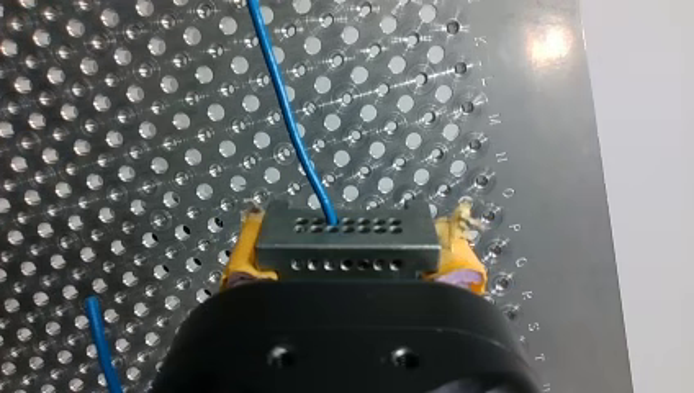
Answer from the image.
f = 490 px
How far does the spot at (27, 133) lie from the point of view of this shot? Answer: 28 cm
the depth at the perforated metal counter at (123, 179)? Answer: 28 cm
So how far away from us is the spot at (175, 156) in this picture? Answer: 28 cm
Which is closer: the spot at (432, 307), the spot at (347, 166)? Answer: The spot at (432, 307)
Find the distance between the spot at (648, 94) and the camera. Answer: 26 cm
